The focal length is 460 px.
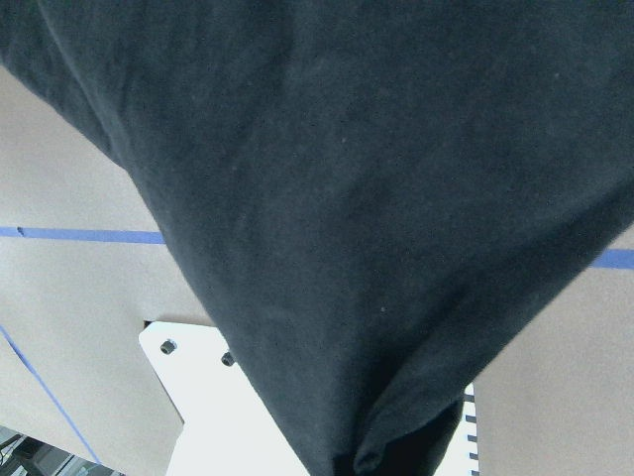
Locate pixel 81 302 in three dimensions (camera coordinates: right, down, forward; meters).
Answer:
(-0.215, 0.060, 0.416)

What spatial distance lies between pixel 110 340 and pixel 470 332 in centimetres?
36.0

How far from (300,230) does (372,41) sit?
0.264ft

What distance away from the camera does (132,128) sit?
213 millimetres

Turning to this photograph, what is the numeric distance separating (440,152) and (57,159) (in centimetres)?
26.7

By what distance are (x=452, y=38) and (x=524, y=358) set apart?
0.559 feet

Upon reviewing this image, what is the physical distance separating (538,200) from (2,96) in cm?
33.3

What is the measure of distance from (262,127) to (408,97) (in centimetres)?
6.3

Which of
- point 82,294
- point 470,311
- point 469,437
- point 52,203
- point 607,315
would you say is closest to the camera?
point 470,311

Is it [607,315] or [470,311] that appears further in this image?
[607,315]

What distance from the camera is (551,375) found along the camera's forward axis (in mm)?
245

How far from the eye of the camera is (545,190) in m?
0.174

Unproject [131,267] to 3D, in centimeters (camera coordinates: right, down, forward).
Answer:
(-14.4, 2.4, 35.2)

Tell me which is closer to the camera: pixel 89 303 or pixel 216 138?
pixel 216 138

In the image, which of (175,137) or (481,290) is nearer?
(481,290)

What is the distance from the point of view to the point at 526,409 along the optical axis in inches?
10.44

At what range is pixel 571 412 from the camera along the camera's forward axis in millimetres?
253

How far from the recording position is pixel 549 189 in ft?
0.569

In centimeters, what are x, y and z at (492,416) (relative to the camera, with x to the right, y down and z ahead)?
(10.7, 11.0, 28.0)

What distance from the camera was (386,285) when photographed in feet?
0.626

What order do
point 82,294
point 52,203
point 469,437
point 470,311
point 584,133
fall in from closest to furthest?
1. point 584,133
2. point 470,311
3. point 469,437
4. point 52,203
5. point 82,294

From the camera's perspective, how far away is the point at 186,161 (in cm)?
20.8

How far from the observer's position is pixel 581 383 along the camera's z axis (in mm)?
240
